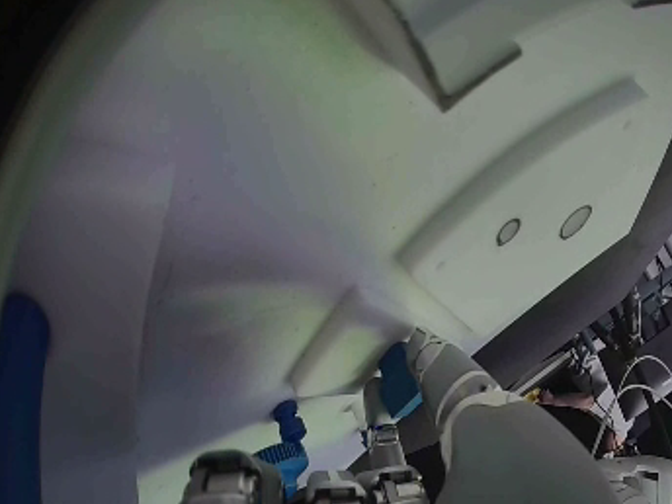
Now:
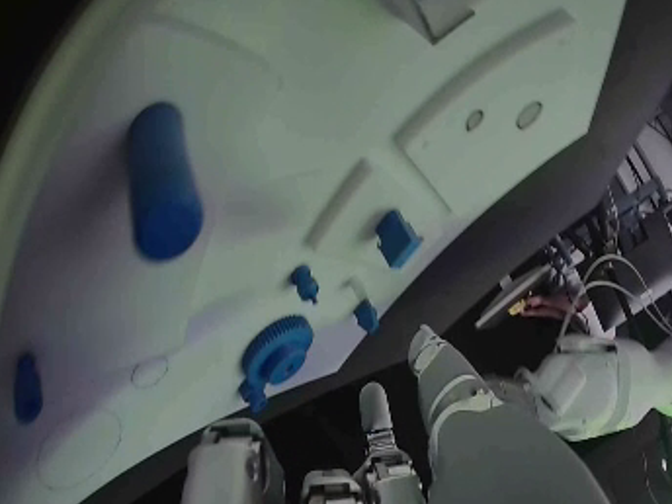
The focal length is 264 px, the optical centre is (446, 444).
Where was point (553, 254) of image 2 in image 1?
[575, 341]
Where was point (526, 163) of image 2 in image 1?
[562, 272]
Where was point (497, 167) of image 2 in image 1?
[529, 280]
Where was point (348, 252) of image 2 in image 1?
[342, 389]
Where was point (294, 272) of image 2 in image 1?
[276, 408]
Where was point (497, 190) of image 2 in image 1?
[527, 303]
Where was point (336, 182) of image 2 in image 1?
[316, 317]
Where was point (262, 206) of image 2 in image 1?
[212, 356]
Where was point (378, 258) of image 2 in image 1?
hidden
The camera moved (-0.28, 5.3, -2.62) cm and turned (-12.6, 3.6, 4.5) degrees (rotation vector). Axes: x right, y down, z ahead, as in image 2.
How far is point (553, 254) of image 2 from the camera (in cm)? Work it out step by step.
Same point in image 1: (575, 341)
Lens distortion: too large to triangulate
Depth by eye ≈ 124.7 cm
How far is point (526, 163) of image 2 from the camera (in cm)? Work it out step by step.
Same point in image 1: (562, 272)
Lens distortion: too large to triangulate
Depth by eye ≈ 17.9 cm
